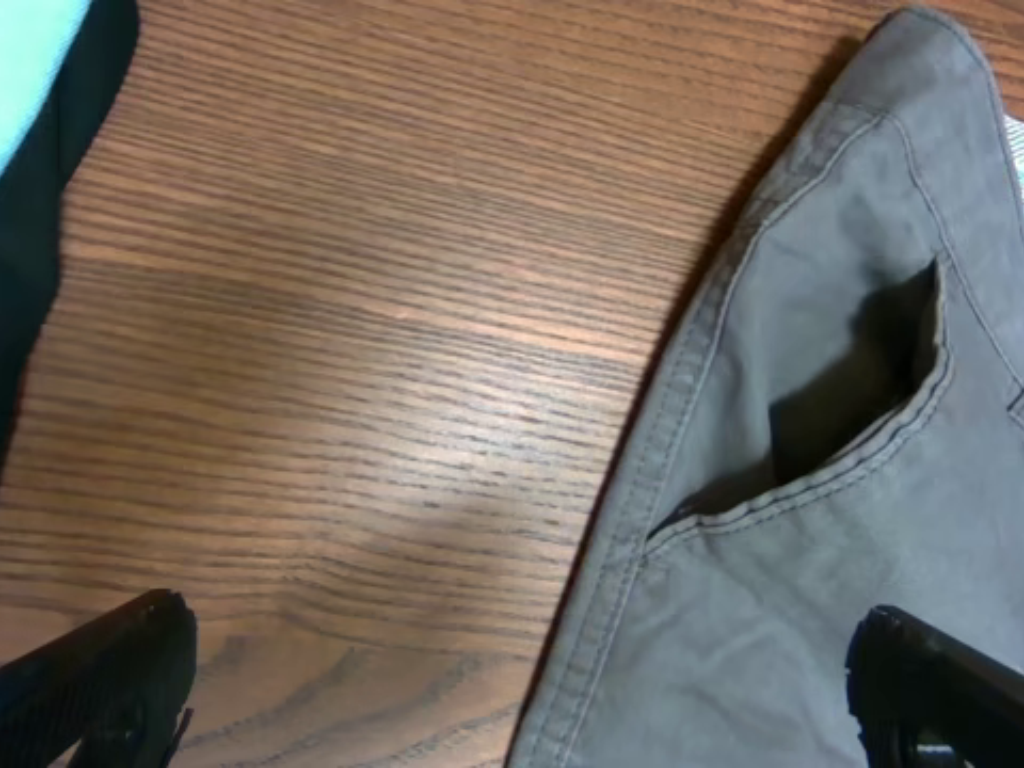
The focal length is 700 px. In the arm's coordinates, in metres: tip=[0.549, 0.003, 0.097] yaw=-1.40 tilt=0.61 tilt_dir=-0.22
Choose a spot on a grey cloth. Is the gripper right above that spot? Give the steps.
Grey cloth: at (905, 446)
Where the gripper would land: (428, 541)
Error right in the picture ≈ 0.148 m
Error up in the picture ≈ 0.028 m
Picture right, in the arm's axes = (cos(yaw), sin(yaw)) = (cos(-1.40), sin(-1.40)) = (0.170, -0.985)
Picture up, in the arm's axes = (-sin(yaw), cos(yaw)) = (0.985, 0.170)
Move = error right × picture right + error up × picture up = 0.148 × (0.170, -0.985) + 0.028 × (0.985, 0.170) = (0.053, -0.141) m
Target = tip + move = (0.549, 0.003) + (0.053, -0.141) = (0.602, -0.138) m
Distance to move = √(0.053² + (-0.141)²) = 0.151 m
Lined up (within 0.02 m)? 0.151 ≥ 0.02, so no
